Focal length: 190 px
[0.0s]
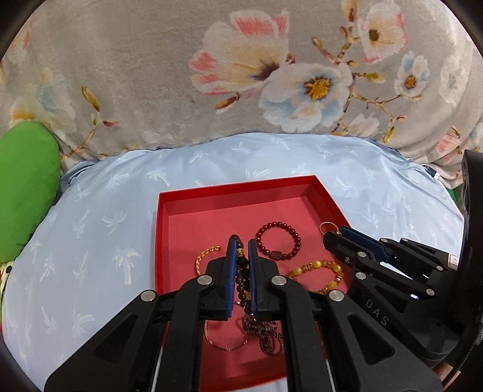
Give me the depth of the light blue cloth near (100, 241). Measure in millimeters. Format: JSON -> {"value_mm": 214}
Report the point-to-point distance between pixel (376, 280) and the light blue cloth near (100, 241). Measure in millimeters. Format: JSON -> {"value_mm": 322}
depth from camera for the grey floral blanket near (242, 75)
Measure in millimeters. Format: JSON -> {"value_mm": 293}
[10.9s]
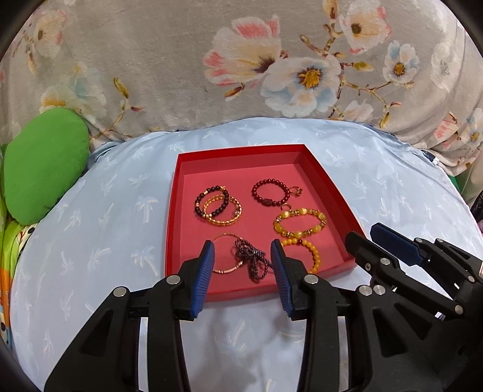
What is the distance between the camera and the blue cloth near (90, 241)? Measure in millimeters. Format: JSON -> {"value_mm": 227}
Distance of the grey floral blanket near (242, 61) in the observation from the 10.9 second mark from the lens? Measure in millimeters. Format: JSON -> {"value_mm": 336}
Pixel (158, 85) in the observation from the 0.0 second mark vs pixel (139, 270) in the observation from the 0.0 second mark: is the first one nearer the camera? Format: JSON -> {"value": false}
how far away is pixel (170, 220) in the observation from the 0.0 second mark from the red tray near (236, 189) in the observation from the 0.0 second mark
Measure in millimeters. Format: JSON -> {"value_mm": 108}
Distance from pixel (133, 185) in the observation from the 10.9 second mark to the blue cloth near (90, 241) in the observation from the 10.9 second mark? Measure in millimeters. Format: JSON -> {"value_mm": 135}
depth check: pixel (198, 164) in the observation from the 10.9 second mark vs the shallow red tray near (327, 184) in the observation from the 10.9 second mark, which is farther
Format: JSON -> {"value": "pixel (198, 164) in the observation from the 10.9 second mark"}
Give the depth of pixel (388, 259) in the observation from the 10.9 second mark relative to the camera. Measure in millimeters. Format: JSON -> {"value_mm": 79}
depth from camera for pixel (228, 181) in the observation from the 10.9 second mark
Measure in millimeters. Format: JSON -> {"value_mm": 331}
